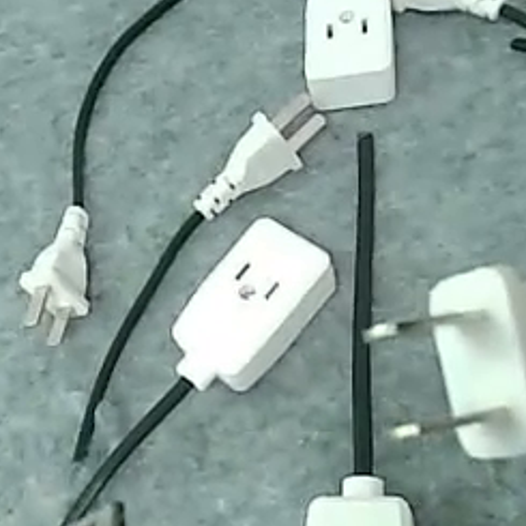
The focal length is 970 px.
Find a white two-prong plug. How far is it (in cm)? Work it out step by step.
Position in the image: (56, 278)
Edge pixels: (22, 276), (86, 275)
Span in pixels = √((86 - 22)² + (276 - 275)²) = 64 px
Actual span ≈ 2.2 cm
Distance = focal length · actual span / span in pixels = 970 · 2.2 / 64 = 33.3 cm
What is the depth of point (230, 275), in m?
0.302
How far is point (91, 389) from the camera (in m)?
0.322
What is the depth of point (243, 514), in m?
0.289
